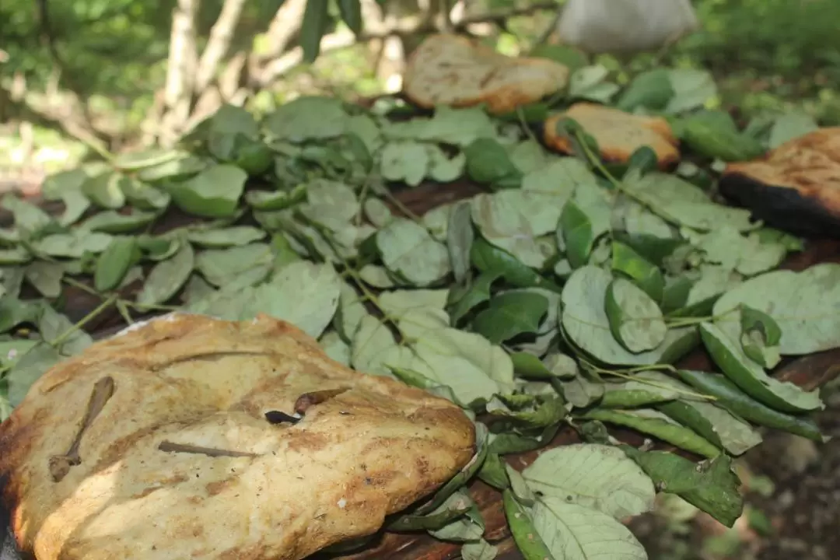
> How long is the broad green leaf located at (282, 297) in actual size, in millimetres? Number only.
111
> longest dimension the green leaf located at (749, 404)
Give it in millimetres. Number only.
113
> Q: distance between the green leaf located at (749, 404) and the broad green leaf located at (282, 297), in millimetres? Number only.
343
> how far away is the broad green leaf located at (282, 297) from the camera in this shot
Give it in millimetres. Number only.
792
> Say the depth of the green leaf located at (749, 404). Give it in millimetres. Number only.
753
